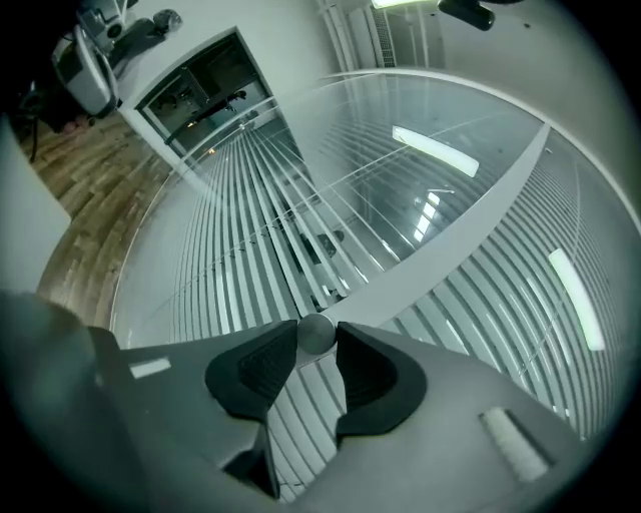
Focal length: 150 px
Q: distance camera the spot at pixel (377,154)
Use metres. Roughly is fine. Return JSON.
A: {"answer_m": 0.24}
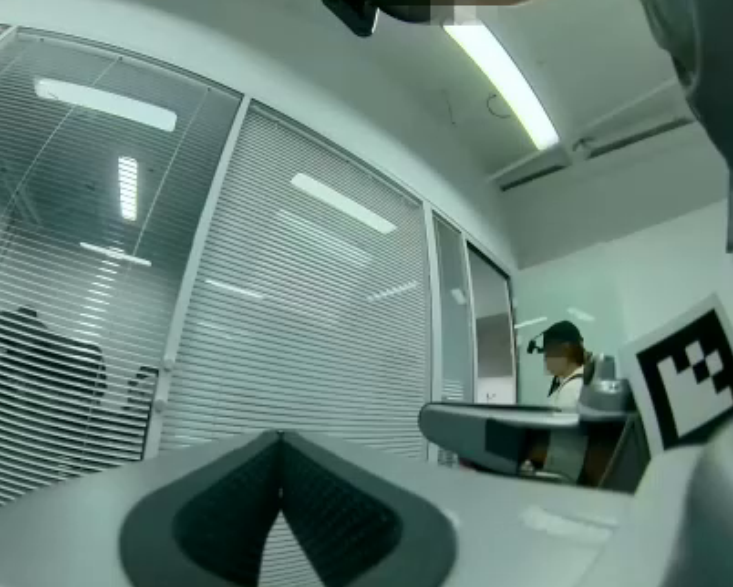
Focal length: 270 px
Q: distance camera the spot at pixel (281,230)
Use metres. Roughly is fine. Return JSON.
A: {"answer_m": 1.00}
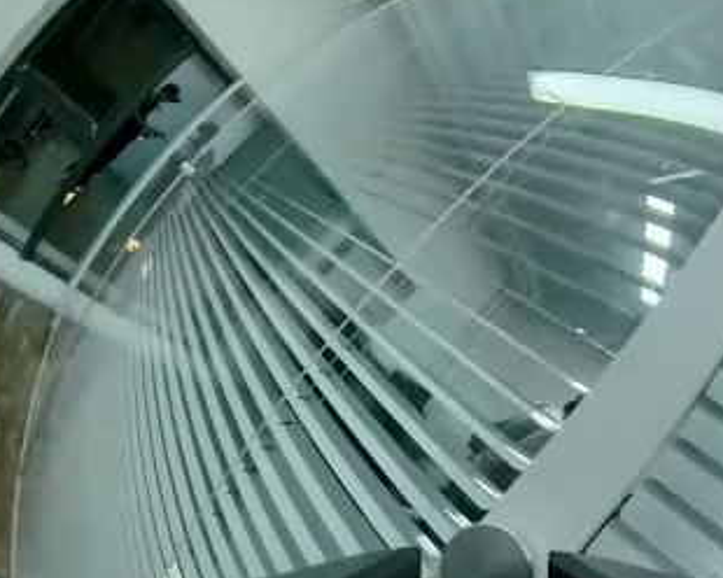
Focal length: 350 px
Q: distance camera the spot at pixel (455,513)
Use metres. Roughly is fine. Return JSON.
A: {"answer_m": 0.14}
